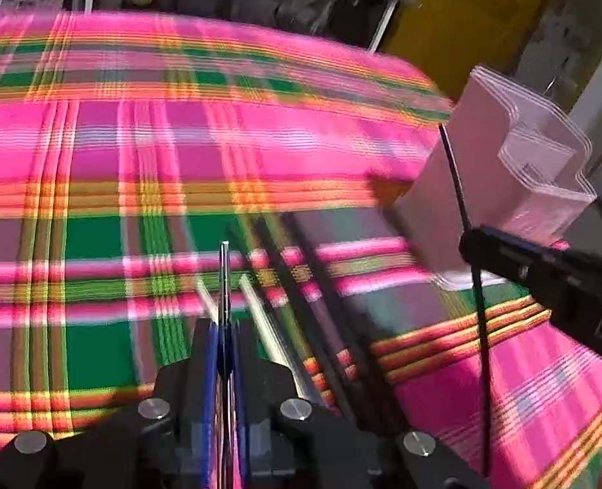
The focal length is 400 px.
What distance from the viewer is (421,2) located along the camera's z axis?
1326 millimetres

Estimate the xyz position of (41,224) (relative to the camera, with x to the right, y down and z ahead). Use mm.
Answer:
(-156, -11, 203)

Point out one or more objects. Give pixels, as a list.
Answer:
- thin silver chopstick (224, 273)

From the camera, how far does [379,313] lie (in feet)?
0.86

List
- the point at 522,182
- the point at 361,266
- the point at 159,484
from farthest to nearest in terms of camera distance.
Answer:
the point at 361,266, the point at 522,182, the point at 159,484

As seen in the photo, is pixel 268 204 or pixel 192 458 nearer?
pixel 192 458

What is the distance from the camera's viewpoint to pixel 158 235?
0.23 m

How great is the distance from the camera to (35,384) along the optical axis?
0.496 feet

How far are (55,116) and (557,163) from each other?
440 millimetres

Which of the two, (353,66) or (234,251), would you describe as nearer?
(234,251)

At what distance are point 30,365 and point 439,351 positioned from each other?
0.820 ft

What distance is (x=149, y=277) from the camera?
0.21 metres

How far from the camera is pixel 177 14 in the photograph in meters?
1.27

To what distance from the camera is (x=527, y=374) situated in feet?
0.92

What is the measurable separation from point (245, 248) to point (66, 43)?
0.33 m

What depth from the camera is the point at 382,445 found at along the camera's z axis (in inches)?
2.78

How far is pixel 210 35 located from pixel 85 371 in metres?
0.45

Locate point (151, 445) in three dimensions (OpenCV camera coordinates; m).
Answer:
(-0.027, 0.039, 0.064)
